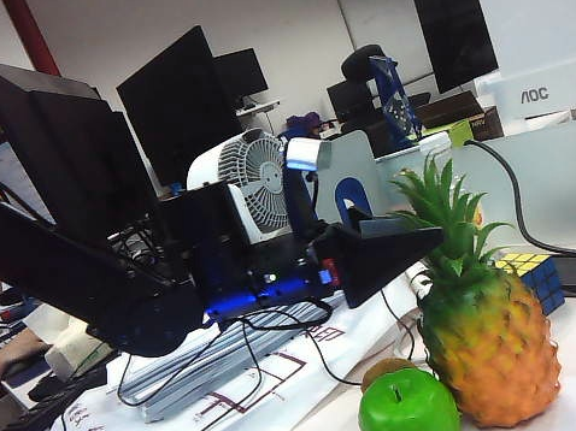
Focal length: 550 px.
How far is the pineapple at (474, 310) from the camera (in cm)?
43.2
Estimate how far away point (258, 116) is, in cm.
442.7
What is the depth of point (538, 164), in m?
0.74
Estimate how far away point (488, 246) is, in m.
0.76
